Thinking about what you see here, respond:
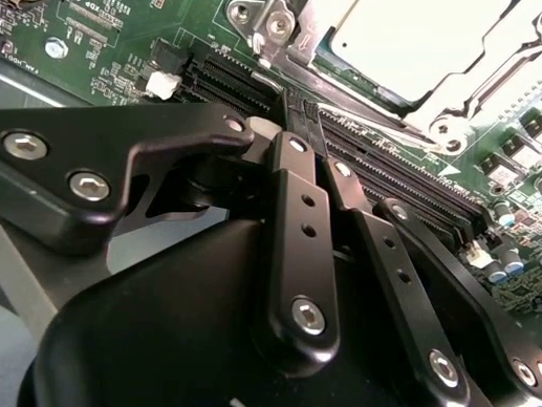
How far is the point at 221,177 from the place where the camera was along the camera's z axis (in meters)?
0.12

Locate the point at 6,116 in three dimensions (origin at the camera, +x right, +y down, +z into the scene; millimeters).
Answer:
(-49, -16, 75)

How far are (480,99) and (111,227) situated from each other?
0.13m

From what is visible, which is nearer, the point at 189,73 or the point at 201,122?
the point at 201,122

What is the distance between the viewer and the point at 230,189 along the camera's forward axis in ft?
0.39

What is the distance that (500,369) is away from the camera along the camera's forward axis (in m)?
0.09

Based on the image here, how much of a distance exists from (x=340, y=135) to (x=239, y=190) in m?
0.06

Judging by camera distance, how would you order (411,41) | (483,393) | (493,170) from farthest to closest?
1. (493,170)
2. (411,41)
3. (483,393)

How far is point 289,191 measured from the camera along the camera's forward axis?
0.322 ft

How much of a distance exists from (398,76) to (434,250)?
0.198 ft

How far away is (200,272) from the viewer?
0.248ft

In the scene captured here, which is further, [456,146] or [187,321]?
[456,146]

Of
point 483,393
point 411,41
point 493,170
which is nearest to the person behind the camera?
point 483,393

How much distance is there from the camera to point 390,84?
142 mm

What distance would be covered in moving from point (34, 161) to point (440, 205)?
6.37 inches

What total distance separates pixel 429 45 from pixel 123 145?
0.10 m

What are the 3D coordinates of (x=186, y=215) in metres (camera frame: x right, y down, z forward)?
(-0.024, 0.003, 0.120)

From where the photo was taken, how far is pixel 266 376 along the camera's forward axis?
0.213ft

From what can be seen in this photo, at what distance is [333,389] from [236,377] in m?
0.02

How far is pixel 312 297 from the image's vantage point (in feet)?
0.24

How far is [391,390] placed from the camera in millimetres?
74

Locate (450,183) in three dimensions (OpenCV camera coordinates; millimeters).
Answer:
(76, -9, 178)
